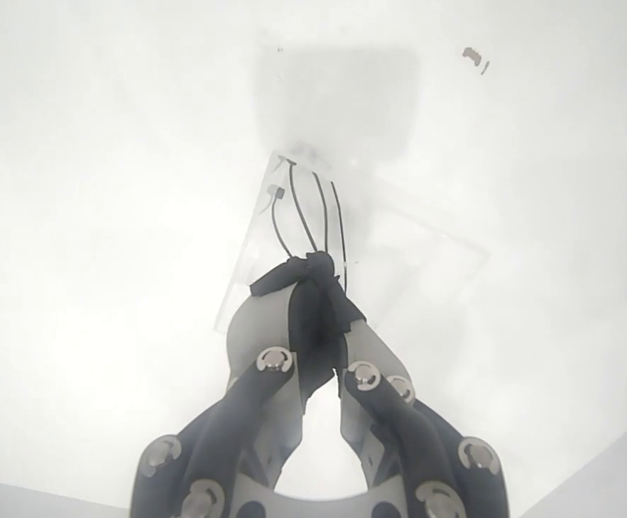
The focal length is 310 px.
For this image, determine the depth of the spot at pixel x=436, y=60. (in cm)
13.7
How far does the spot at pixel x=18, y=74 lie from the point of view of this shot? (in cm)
16.1
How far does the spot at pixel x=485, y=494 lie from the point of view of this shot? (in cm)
6.0
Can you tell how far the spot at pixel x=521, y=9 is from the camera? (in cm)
12.7
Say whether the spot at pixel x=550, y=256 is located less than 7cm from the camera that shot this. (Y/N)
N
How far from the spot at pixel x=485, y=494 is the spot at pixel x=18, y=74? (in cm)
23.9
